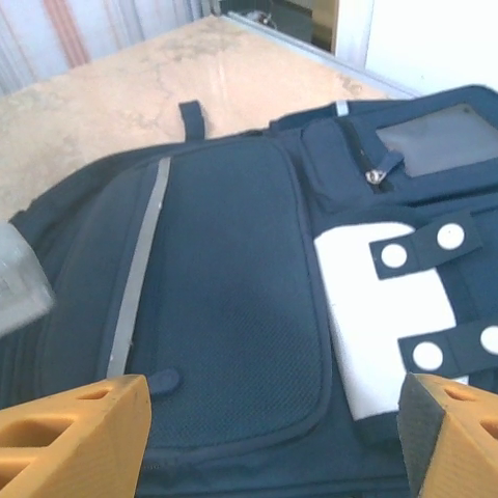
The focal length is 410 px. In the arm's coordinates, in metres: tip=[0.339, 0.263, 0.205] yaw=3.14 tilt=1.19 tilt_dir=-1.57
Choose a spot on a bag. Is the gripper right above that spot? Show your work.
Bag: at (307, 259)
Where the gripper would land: (279, 493)
Error right in the image ≈ 0.017 m
Error up in the image ≈ 0.119 m
Image right, in the arm's axes = (cos(yaw), sin(yaw)) = (cos(3.14), sin(3.14)) = (-1.000, 0.002)
Image up, in the arm's axes = (-sin(yaw), cos(yaw)) = (-0.002, -1.000)
Move = error right * image right + error up * image up = 0.017 * (-1.000, 0.002) + 0.119 * (-0.002, -1.000) = (-0.017, -0.119) m
Goal = tip + move = (0.339, 0.263) + (-0.017, -0.119) = (0.322, 0.144) m
Length of the move = sqrt((-0.017)^2 + (-0.119)^2) = 0.120 m
Lined up (within 0.02 m)? 0.120 >= 0.02, so no
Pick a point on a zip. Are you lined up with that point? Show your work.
Zip: at (376, 176)
Where the gripper would land: (279, 493)
Error right in the image ≈ 0.066 m
Error up in the image ≈ 0.180 m
Image right, in the arm's axes = (cos(yaw), sin(yaw)) = (cos(3.14), sin(3.14)) = (-1.000, 0.002)
Image up, in the arm's axes = (-sin(yaw), cos(yaw)) = (-0.002, -1.000)
Move = error right * image right + error up * image up = 0.066 * (-1.000, 0.002) + 0.180 * (-0.002, -1.000) = (-0.066, -0.180) m
Goal = tip + move = (0.339, 0.263) + (-0.066, -0.180) = (0.273, 0.083) m
Length of the move = sqrt((-0.066)^2 + (-0.180)^2) = 0.192 m
Lined up (within 0.02 m)? 0.192 >= 0.02, so no
